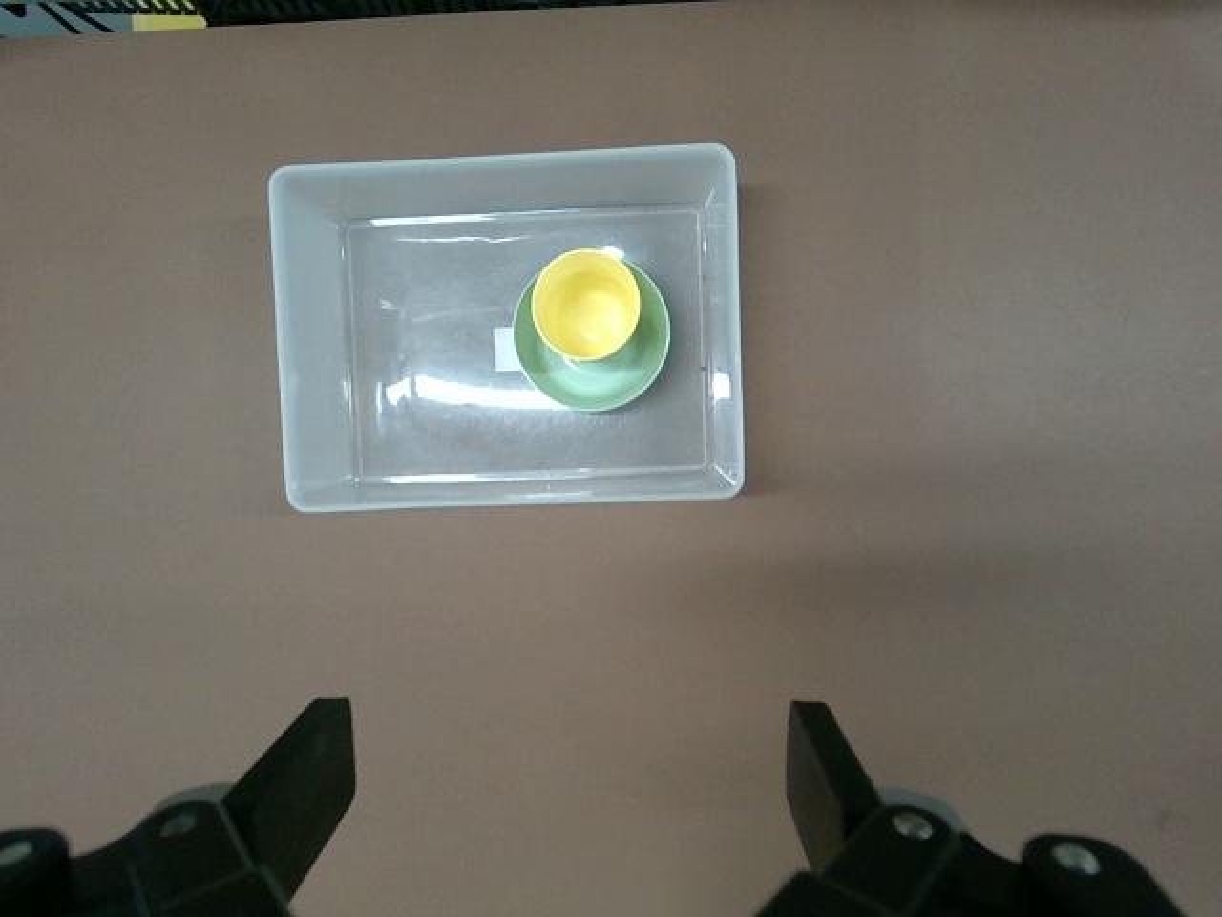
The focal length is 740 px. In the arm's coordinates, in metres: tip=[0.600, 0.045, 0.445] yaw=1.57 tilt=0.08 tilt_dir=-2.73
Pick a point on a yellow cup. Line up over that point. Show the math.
Yellow cup: pixel (587, 295)
Where the gripper would land: (623, 534)
Error right in the picture ≈ -0.018 m
Error up in the picture ≈ 0.174 m
Picture right, in the arm's axes = (cos(yaw), sin(yaw)) = (cos(1.57), sin(1.57)) = (0.001, 1.000)
Picture up, in the arm's axes = (-sin(yaw), cos(yaw)) = (-1.000, 0.001)
Move = error right * picture right + error up * picture up = -0.018 * (0.001, 1.000) + 0.174 * (-1.000, 0.001) = (-0.174, -0.018) m
Goal = tip + move = (0.600, 0.045) + (-0.174, -0.018) = (0.426, 0.027) m
Distance to move = sqrt((-0.174)^2 + (-0.018)^2) = 0.175 m
Lined up before the move (within 0.02 m)? 0.175 >= 0.02, so no
